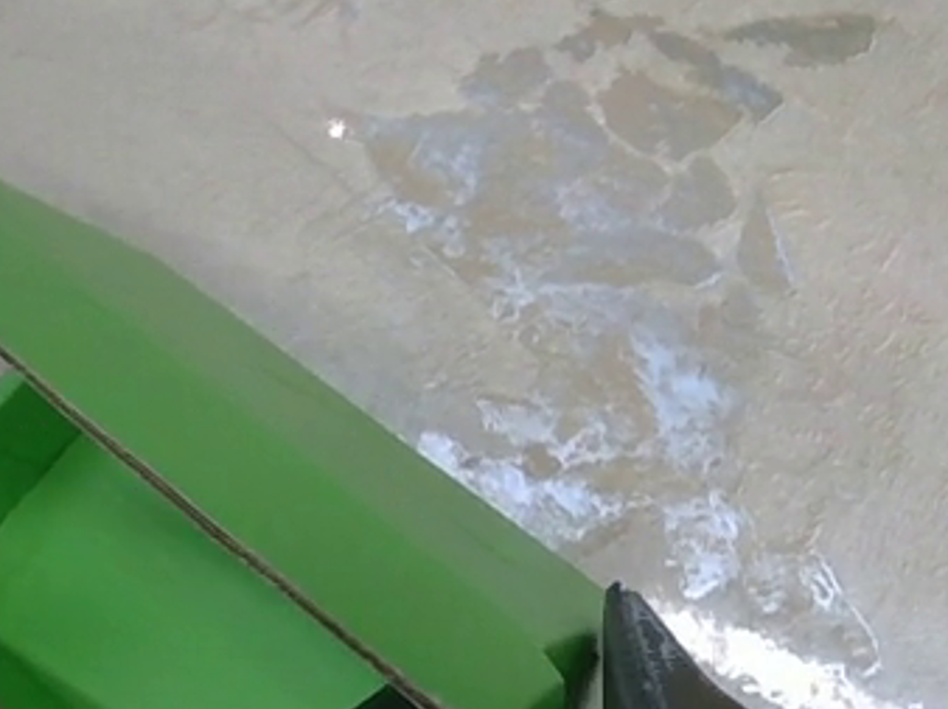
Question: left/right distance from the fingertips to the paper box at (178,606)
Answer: Left: 73 mm

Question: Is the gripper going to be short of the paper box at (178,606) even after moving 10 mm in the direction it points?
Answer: Yes

